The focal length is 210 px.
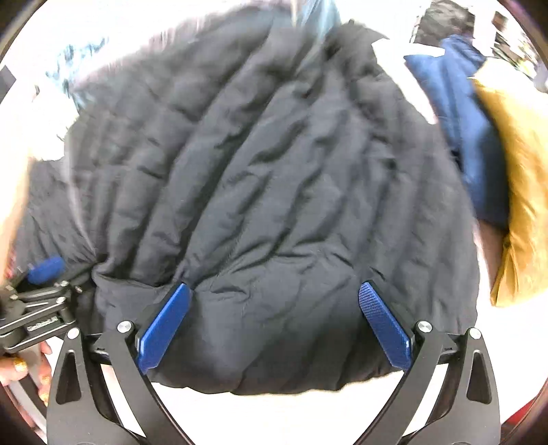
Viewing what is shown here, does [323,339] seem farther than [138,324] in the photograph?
Yes

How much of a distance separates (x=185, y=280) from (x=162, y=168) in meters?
0.067

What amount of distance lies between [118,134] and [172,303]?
0.117 meters

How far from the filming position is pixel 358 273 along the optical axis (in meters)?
0.115

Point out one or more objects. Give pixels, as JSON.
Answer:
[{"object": "mustard garment", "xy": [520, 191]}, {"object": "blue garment", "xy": [469, 143]}]

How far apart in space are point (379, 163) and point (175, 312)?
146 millimetres

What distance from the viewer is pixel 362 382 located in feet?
0.378

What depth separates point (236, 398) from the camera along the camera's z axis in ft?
0.389

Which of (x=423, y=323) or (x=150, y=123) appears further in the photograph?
(x=150, y=123)

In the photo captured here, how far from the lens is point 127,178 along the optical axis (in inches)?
4.20

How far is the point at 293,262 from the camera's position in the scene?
0.113m

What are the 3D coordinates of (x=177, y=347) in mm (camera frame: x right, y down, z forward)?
(-55, 72, 98)

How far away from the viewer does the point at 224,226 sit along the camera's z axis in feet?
0.360

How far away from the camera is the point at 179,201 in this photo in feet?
0.356

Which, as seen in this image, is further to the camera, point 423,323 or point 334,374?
point 334,374

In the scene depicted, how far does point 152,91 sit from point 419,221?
20.0cm

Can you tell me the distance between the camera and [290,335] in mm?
107

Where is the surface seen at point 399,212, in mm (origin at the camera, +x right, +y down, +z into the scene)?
(80, -7, 116)
